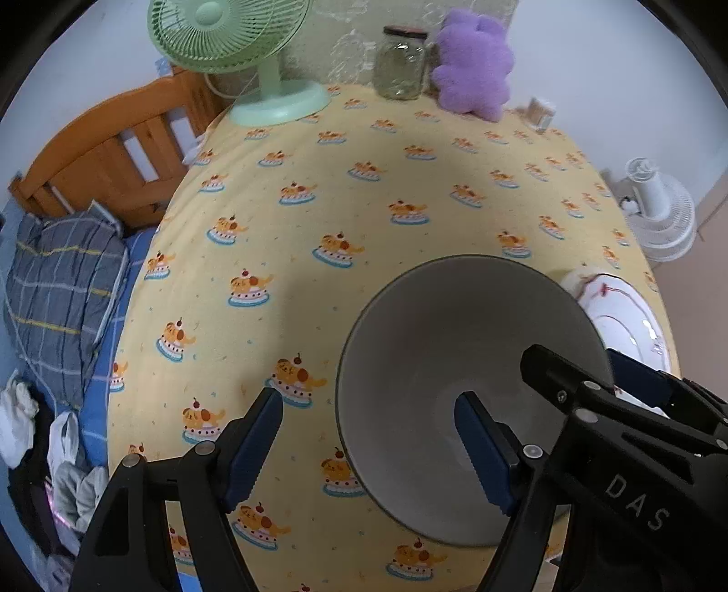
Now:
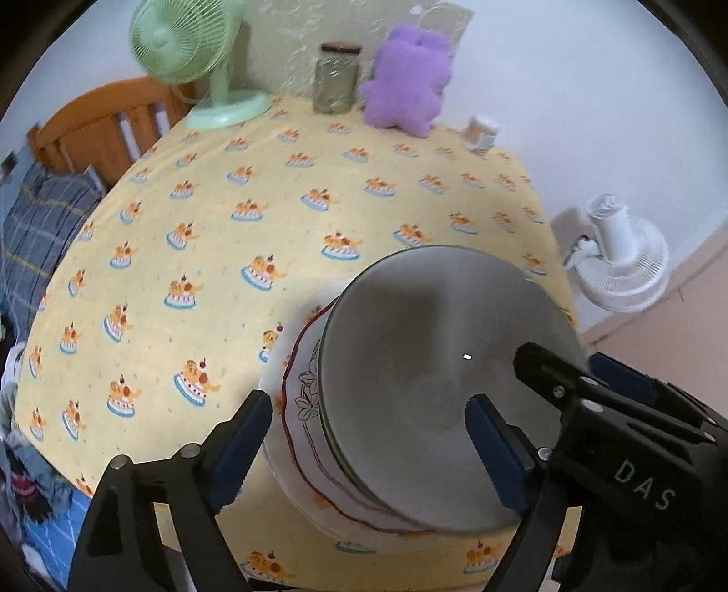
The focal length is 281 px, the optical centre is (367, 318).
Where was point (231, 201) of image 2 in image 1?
[378, 203]
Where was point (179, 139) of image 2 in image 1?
[240, 138]
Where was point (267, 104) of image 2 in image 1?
[326, 94]
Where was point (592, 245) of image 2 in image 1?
[633, 204]
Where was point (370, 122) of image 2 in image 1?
[447, 108]
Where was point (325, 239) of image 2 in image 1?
[498, 238]
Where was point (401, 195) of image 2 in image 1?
[522, 186]
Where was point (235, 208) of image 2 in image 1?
[389, 211]
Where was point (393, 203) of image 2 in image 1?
[523, 195]
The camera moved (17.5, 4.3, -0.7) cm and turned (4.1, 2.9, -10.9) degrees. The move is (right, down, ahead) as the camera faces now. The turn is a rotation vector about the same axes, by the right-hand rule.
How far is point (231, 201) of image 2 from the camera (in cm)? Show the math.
Match in image 1: (378, 203)
Lens distortion: too large to triangulate
Depth ~ 27.9 cm
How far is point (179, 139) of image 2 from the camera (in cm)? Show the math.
Match in image 1: (240, 138)
Lens distortion: too large to triangulate
Depth ~ 32.6 cm
